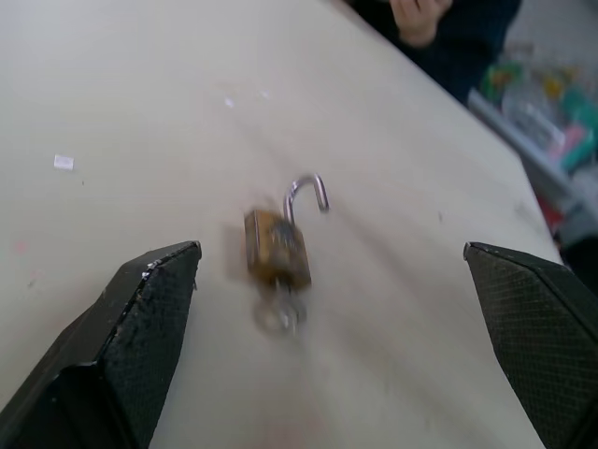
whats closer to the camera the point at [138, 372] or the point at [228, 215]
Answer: Looks like the point at [138, 372].
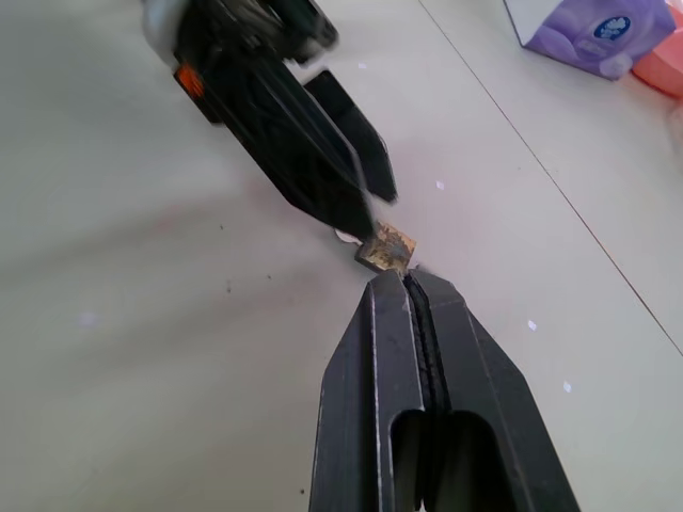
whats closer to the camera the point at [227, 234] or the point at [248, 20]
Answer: Looks like the point at [248, 20].
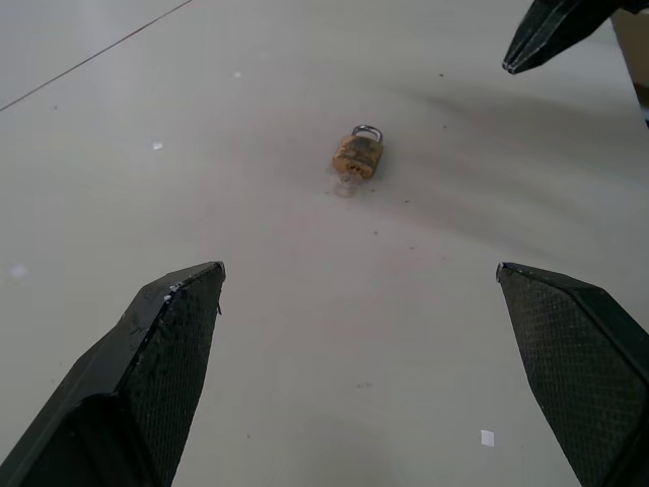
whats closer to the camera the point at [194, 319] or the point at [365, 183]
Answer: Looks like the point at [194, 319].
